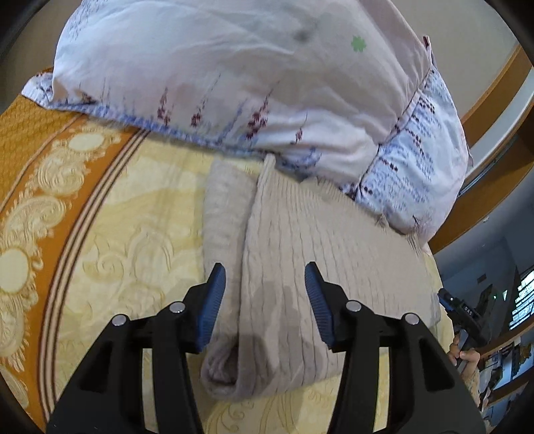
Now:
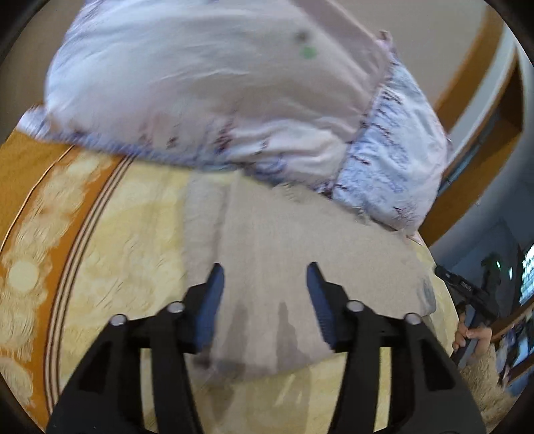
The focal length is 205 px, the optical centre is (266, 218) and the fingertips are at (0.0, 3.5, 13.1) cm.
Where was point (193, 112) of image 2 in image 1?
[224, 88]
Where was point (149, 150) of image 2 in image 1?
[166, 126]
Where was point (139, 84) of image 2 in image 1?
[164, 49]
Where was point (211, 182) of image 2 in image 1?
[237, 169]
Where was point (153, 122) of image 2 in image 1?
[175, 94]
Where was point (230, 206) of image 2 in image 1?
[256, 197]
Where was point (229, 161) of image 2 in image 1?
[257, 148]
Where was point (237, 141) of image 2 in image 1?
[268, 127]
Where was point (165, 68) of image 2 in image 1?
[197, 34]
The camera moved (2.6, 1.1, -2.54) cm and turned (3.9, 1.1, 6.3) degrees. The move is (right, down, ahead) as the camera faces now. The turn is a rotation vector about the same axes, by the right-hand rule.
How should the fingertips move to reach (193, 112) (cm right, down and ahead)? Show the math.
Match in image 1: (224, 88)
Lens distortion: too large to triangulate
Depth by eye: about 20.1 cm
Right of the camera: about -8.4 cm
Down from the camera: about -12.1 cm
From the fingertips = (right, down, depth) - fingertips = (-8.4, -12.1, 20.1) - (0.0, 3.5, 13.1) = (-8.4, -15.6, 7.0) cm
Between the fingers? no
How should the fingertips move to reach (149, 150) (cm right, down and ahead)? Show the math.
Match in image 1: (166, 126)
Lens distortion: too large to triangulate
Depth by eye: about 22.9 cm
Right of the camera: about -15.6 cm
Down from the camera: about -8.9 cm
From the fingertips = (right, down, depth) - fingertips = (-15.6, -8.9, 22.9) - (0.0, 3.5, 13.1) = (-15.6, -12.4, 9.8) cm
Between the fingers? no
